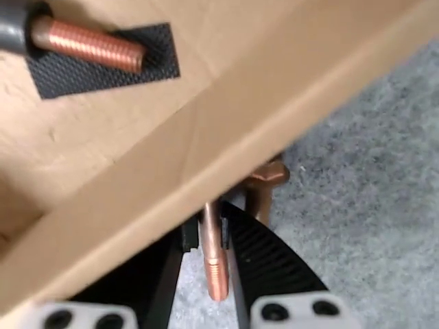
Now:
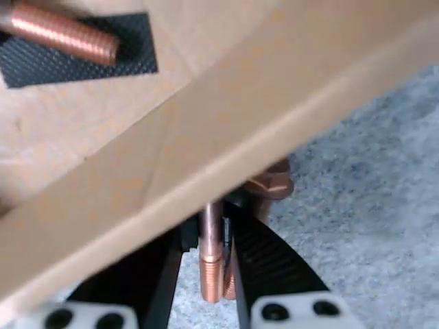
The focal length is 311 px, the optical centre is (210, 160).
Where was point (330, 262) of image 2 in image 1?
[357, 257]
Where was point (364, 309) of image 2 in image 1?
[393, 304]
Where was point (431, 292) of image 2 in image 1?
out of view
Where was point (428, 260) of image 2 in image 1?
out of view
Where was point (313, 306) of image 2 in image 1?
on the gripper
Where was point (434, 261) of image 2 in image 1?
out of view
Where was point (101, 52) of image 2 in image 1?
moved
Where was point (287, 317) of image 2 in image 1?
on the gripper
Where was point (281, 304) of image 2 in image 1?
on the gripper
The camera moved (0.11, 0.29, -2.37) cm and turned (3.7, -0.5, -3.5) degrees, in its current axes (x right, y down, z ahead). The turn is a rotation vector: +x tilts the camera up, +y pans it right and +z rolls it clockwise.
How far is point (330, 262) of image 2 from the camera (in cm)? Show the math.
Match in image 1: (357, 257)
Lens distortion: small
With the camera's turn undone = (357, 257) rotated by (-3.7, 0.5, 3.5) degrees = (357, 289)
Parallax in x = 357 − 330 = 27 px
Pixels from centre = 357 − 210 = 147 px
Depth = (focal length × move right − pixels from centre × move ahead) / parallax = (311 × 0.11 − 147 × (-2.37)) / 27 = (34.21 − (-348.39)) / 27 = 382.6 / 27 = 14.2 cm
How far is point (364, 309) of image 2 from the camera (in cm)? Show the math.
Match in image 1: (393, 304)
Lens distortion: small
With the camera's turn undone = (393, 304) rotated by (-3.7, 0.5, 3.5) degrees = (393, 342)
Parallax in y = 342 − 309 = 33 px
Pixels from centre = 342 − 160 = 182 px
Depth = (focal length × move down − pixels from centre × move ahead) / parallax = (311 × 0.29 − 182 × (-2.37)) / 33 = (90.19 − (-431.34)) / 33 = 521.53 / 33 = 15.8 cm
